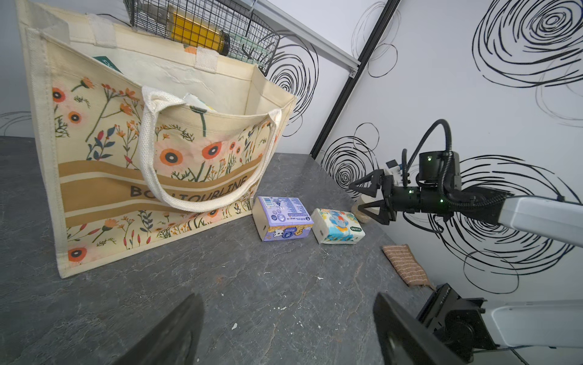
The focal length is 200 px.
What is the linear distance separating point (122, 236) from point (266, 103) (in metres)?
0.34

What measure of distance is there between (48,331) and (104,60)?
0.35m

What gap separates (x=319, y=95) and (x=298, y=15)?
295 mm

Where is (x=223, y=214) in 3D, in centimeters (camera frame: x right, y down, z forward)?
(-16.2, 6.8, 50.1)

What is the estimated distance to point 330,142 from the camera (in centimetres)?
102.0

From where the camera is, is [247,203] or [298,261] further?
[247,203]

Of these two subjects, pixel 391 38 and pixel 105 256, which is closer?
pixel 105 256

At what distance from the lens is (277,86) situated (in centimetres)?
39.1

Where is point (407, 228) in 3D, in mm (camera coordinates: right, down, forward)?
(448, 154, 769)

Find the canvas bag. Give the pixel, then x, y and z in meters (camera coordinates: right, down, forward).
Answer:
[95,190], at (-0.255, 0.006, 0.267)

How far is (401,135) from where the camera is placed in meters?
0.77

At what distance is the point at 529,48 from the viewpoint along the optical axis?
1.734 ft

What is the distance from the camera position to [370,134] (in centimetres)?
86.1

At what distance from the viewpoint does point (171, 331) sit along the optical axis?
7.0 cm

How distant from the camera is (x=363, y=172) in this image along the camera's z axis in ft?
2.93

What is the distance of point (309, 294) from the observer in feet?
1.46

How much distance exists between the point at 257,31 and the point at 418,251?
86.5 centimetres

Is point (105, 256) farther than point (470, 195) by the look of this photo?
No
